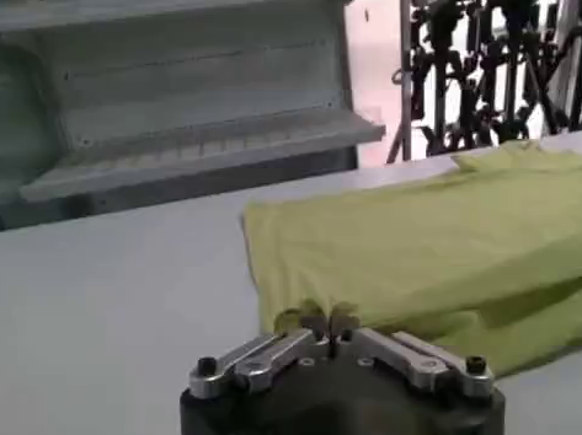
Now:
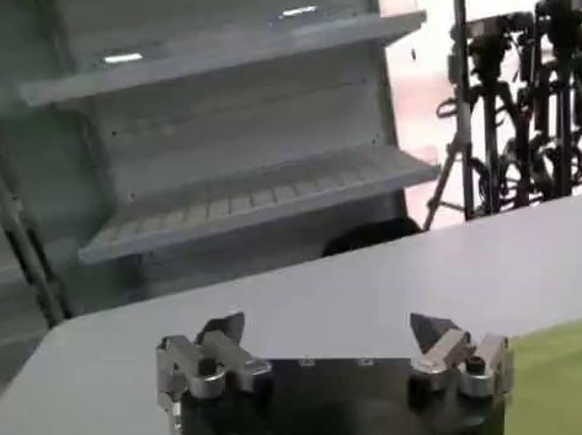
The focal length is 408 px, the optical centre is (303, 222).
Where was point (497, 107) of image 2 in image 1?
[447, 75]
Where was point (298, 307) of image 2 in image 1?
[203, 226]
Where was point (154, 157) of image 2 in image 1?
[108, 104]
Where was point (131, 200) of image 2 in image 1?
[82, 146]
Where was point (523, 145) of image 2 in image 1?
[466, 113]
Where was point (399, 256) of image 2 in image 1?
[308, 190]
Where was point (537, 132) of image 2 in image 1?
[483, 103]
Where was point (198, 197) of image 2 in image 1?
[150, 146]
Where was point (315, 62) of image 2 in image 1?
[275, 18]
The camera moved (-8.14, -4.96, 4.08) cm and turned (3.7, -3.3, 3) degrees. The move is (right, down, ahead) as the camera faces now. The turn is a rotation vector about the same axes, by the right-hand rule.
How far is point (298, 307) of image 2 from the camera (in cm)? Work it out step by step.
In image 1: (203, 226)
Lens distortion: small
With the camera's turn undone = (203, 226) rotated by (-3.7, 3.3, -3) degrees = (228, 257)
Disparity in x = 228 − 298 = -70 px
Pixels from centre = 228 − 303 = -75 px
Depth = (focal length × move right − pixels from centre × move ahead) / disparity = (408 × (-8.14) − (-75) × 4.08) / (-70) = (-3321.12 − (-306)) / (-70) = -3015.12 / (-70) = 43.1 cm
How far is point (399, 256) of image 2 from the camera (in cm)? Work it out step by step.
In image 1: (308, 190)
Lens distortion: small
With the camera's turn undone = (308, 190) rotated by (-3.7, 3.3, -3) degrees = (330, 216)
Disparity in x = 330 − 399 = -69 px
Pixels from centre = 330 − 303 = 27 px
Depth = (focal length × move right − pixels from centre × move ahead) / disparity = (408 × (-8.14) − 27 × 4.08) / (-69) = (-3321.12 − 110.16) / (-69) = -3431.28 / (-69) = 49.7 cm
